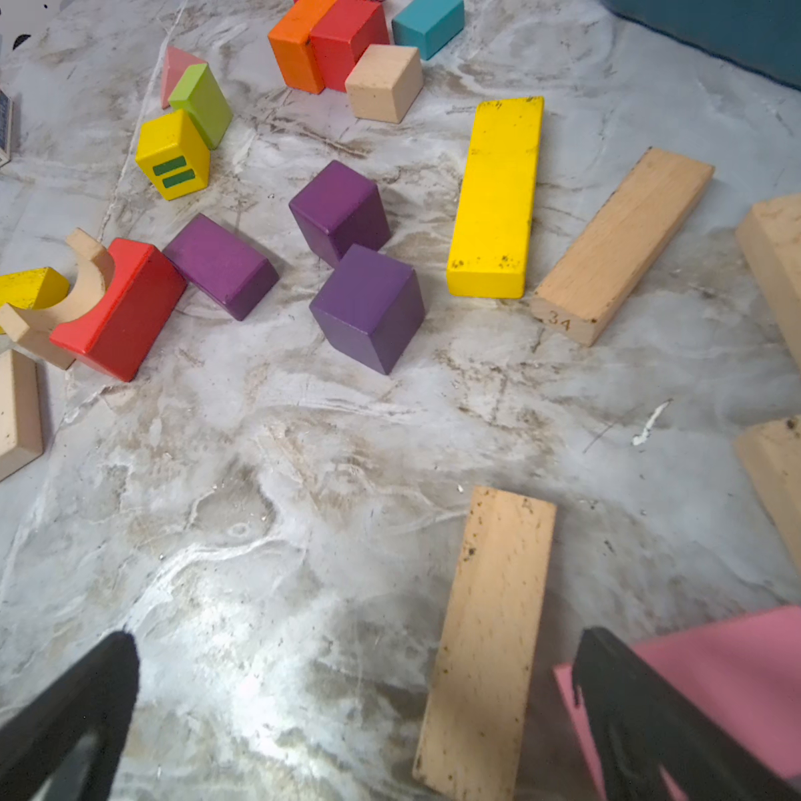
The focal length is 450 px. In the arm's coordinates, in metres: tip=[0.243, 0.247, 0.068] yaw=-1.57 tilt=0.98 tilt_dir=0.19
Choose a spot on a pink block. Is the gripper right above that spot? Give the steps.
Pink block: at (740, 685)
Spot straight below the gripper: (407, 654)
Offset right in the image ≈ 0.081 m
Offset up in the image ≈ -0.005 m
Image right, in the arm's axes = (cos(yaw), sin(yaw)) = (cos(-1.57), sin(-1.57)) = (0.001, -1.000)
Image up, in the arm's axes = (-sin(yaw), cos(yaw)) = (1.000, 0.001)
Move = offset right × image right + offset up × image up = 0.081 × (0.001, -1.000) + (-0.005) × (1.000, 0.001) = (-0.005, -0.081) m
Target = tip + move = (0.243, 0.247) + (-0.005, -0.081) = (0.238, 0.166) m
Distance to move = √((-0.005)² + (-0.081)²) = 0.081 m
Lined up (within 0.02 m)? 0.081 ≥ 0.02, so no
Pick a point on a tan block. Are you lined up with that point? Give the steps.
Tan block: at (490, 625)
Spot straight below the gripper: (407, 654)
Offset right in the image ≈ 0.026 m
Offset up in the image ≈ 0.007 m
Image right, in the arm's axes = (cos(yaw), sin(yaw)) = (cos(-1.57), sin(-1.57)) = (0.001, -1.000)
Image up, in the arm's axes = (-sin(yaw), cos(yaw)) = (1.000, 0.001)
Move = offset right × image right + offset up × image up = 0.026 × (0.001, -1.000) + 0.007 × (1.000, 0.001) = (0.007, -0.026) m
Target = tip + move = (0.243, 0.247) + (0.007, -0.026) = (0.250, 0.221) m
Distance to move = √(0.007² + (-0.026)²) = 0.027 m
Lined up (within 0.02 m)? 0.027 ≥ 0.02, so no
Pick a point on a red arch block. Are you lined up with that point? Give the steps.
Red arch block: at (123, 312)
Spot straight below the gripper: (407, 654)
Offset right in the image ≈ -0.122 m
Offset up in the image ≈ 0.129 m
Image right, in the arm's axes = (cos(yaw), sin(yaw)) = (cos(-1.57), sin(-1.57)) = (0.001, -1.000)
Image up, in the arm's axes = (-sin(yaw), cos(yaw)) = (1.000, 0.001)
Move = offset right × image right + offset up × image up = -0.122 × (0.001, -1.000) + 0.129 × (1.000, 0.001) = (0.129, 0.122) m
Target = tip + move = (0.243, 0.247) + (0.129, 0.122) = (0.372, 0.369) m
Distance to move = √(0.129² + 0.122²) = 0.178 m
Lined up (within 0.02 m)? 0.178 ≥ 0.02, so no
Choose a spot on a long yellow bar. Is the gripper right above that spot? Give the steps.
Long yellow bar: at (493, 201)
Spot straight below the gripper: (407, 654)
Offset right in the image ≈ 0.045 m
Offset up in the image ≈ 0.151 m
Image right, in the arm's axes = (cos(yaw), sin(yaw)) = (cos(-1.57), sin(-1.57)) = (0.001, -1.000)
Image up, in the arm's axes = (-sin(yaw), cos(yaw)) = (1.000, 0.001)
Move = offset right × image right + offset up × image up = 0.045 × (0.001, -1.000) + 0.151 × (1.000, 0.001) = (0.151, -0.045) m
Target = tip + move = (0.243, 0.247) + (0.151, -0.045) = (0.394, 0.202) m
Distance to move = √(0.151² + (-0.045)²) = 0.158 m
Lined up (within 0.02 m)? 0.158 ≥ 0.02, so no
